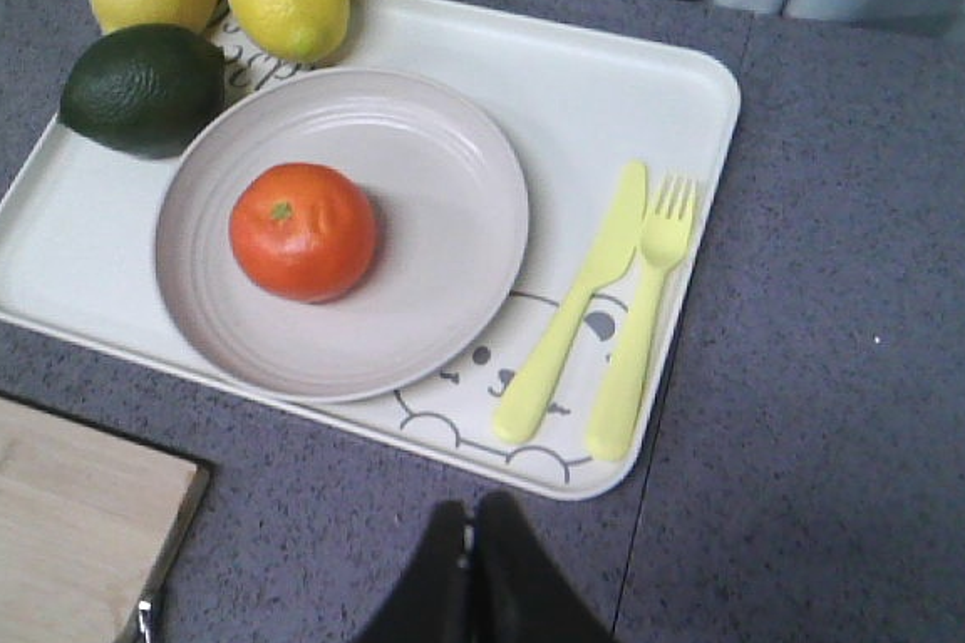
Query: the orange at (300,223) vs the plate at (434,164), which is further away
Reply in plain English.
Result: the plate
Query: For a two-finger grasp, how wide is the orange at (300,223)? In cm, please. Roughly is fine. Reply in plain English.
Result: It's about 7 centimeters across.
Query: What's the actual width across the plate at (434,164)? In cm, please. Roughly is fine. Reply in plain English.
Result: It's about 19 centimeters across.
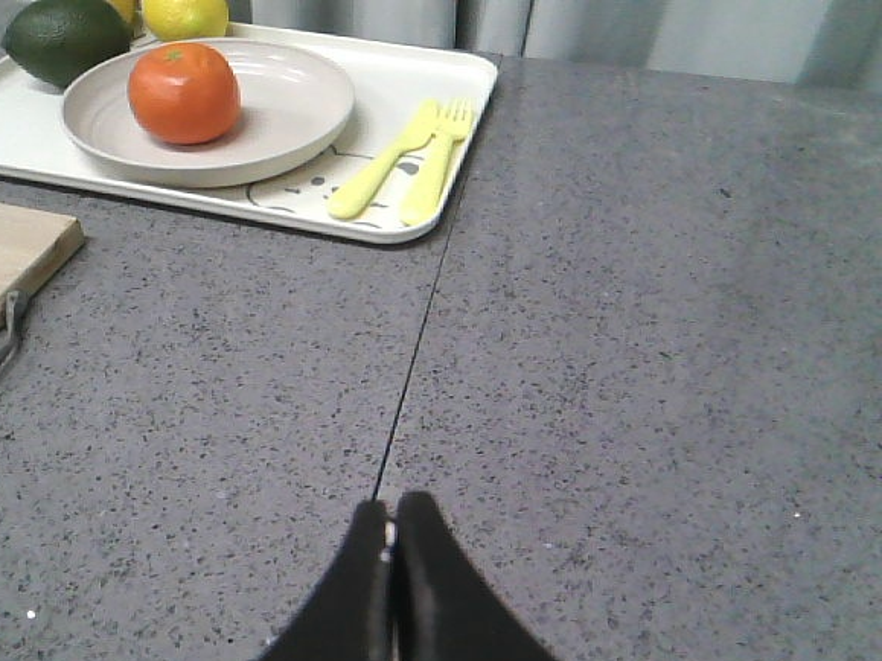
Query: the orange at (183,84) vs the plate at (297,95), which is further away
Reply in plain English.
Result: the plate
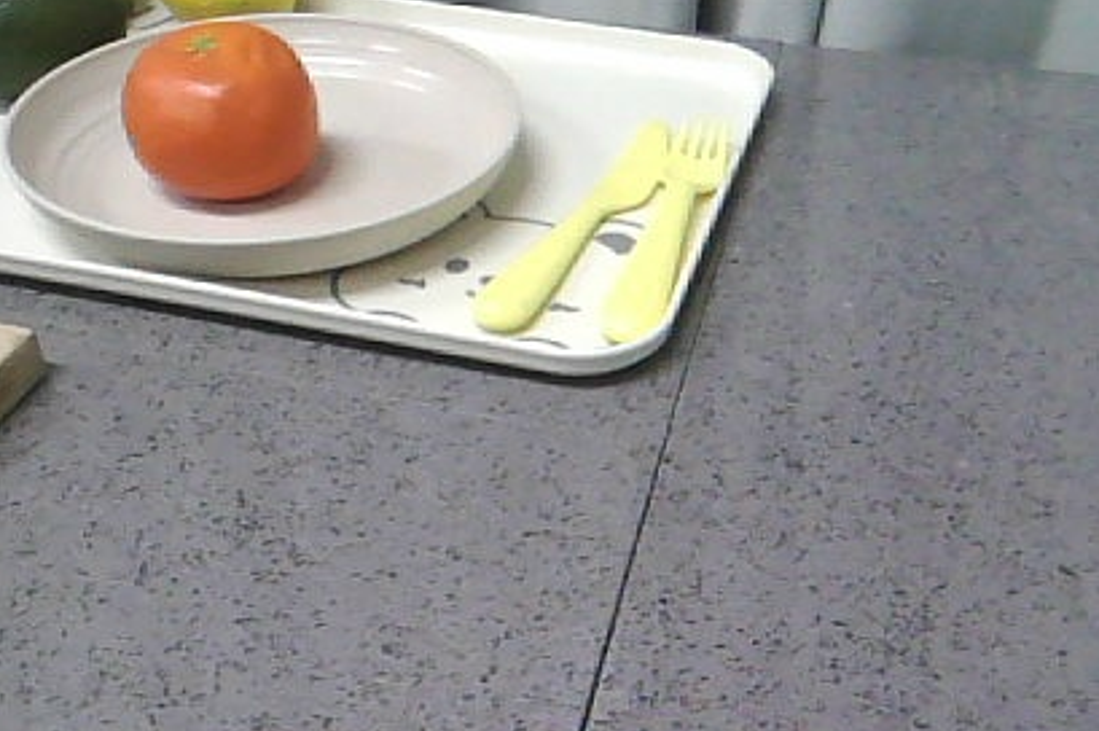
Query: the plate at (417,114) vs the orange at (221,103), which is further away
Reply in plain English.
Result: the plate
